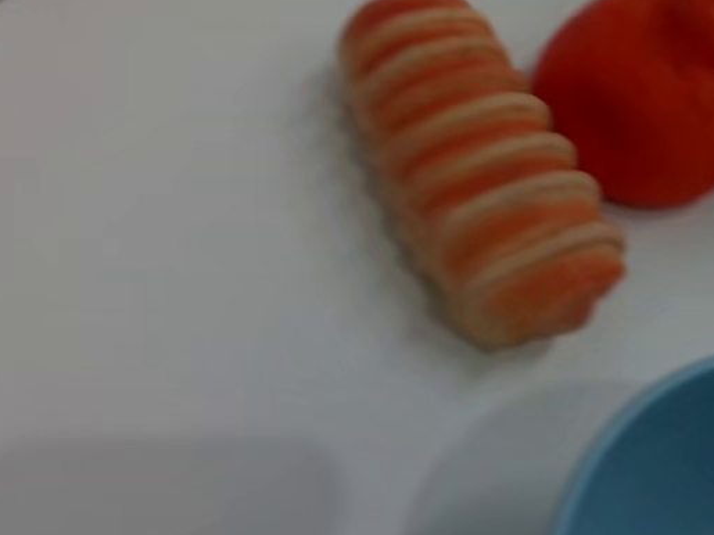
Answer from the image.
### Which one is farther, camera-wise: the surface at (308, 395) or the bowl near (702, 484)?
The more distant is the surface at (308, 395).

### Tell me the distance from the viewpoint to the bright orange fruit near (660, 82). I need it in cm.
I'd say 27.6 cm.

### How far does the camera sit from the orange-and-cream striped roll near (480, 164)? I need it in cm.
It's roughly 26.3 cm from the lens.

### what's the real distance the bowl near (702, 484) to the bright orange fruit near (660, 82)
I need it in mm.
Roughly 132 mm.

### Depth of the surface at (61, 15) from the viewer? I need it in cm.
Depth: 33.6 cm.

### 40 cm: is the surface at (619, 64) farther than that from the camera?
nope

